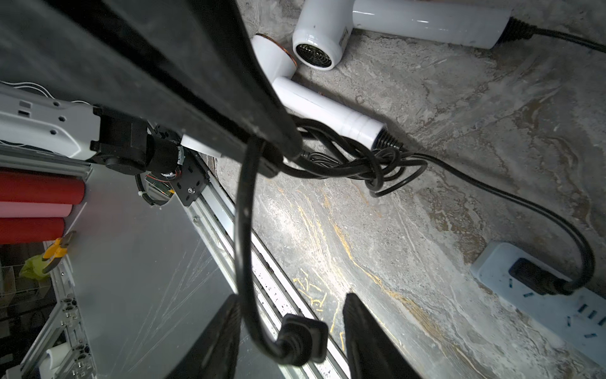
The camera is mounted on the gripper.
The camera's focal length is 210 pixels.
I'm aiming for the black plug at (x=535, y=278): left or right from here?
right
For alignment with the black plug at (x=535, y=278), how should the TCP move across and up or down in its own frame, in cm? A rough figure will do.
21 right, 6 down
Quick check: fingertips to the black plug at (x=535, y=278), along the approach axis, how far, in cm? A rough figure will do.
7
